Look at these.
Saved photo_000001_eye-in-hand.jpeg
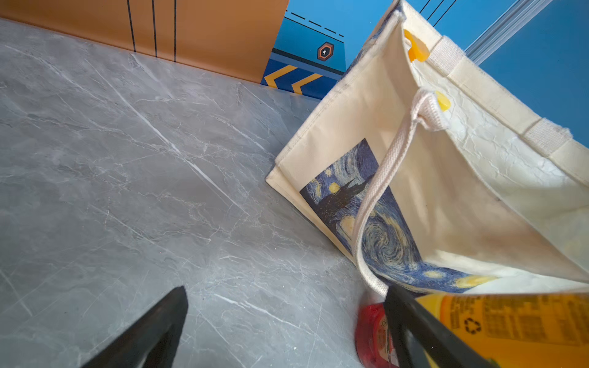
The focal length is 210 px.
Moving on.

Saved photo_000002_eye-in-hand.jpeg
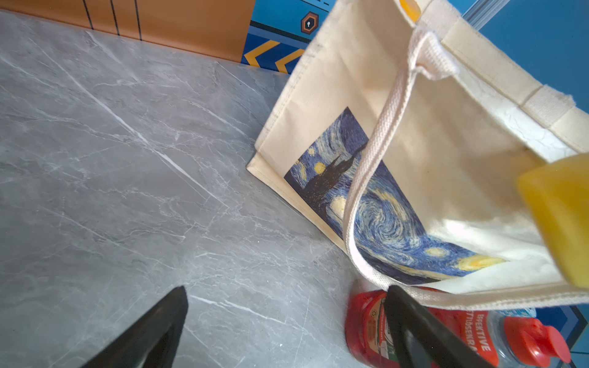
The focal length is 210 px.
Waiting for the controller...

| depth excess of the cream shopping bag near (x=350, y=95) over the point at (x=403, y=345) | 10.7 cm. |
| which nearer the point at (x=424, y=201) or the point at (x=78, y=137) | The point at (x=424, y=201). |
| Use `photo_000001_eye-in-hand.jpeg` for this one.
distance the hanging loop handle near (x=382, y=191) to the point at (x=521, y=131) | 24.9 cm. |
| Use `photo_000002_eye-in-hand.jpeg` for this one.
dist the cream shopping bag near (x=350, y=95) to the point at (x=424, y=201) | 10.8 cm. |
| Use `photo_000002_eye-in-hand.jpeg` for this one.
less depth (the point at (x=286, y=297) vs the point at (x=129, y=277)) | The point at (x=129, y=277). |
